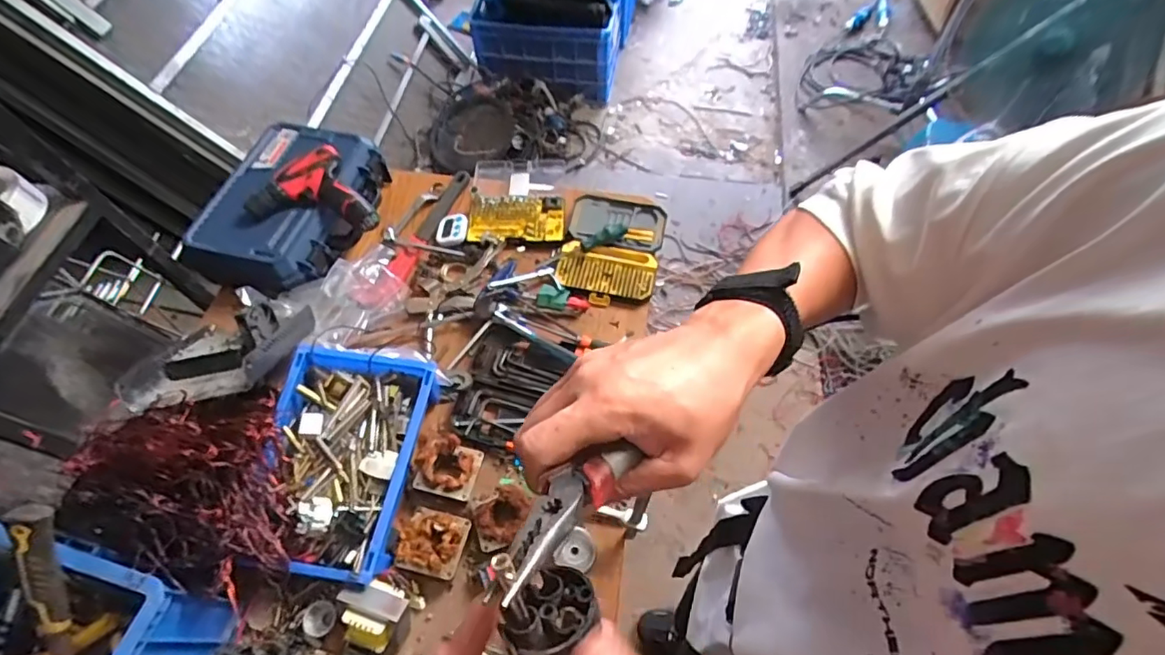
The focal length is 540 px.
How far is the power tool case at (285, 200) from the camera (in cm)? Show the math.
Opposite edges: (354, 134), (232, 286)
Physical span ≈ 36.7 cm
Apparent span = √((354 − 232)² + (286 − 134)²) = 195 px
Depth = focal length × physical span / apparent span = 540 × 36.7 / 195 = 101.6 cm
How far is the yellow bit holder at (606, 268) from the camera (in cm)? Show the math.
Opposite edges: (556, 263), (655, 283)
Physical span ≈ 19.0 cm
Apparent span = √((655 − 556)² + (283 − 263)²) = 101 px
Depth = focal length × physical span / apparent span = 540 × 19.0 / 101 = 101.6 cm
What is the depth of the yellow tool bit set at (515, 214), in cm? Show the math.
Opposite edges: (468, 216), (565, 217)
Physical span ≈ 19.6 cm
Apparent span = √((565 − 468)² + (217 − 216)²) = 97 px
Depth = focal length × physical span / apparent span = 540 × 19.6 / 97 = 109.1 cm
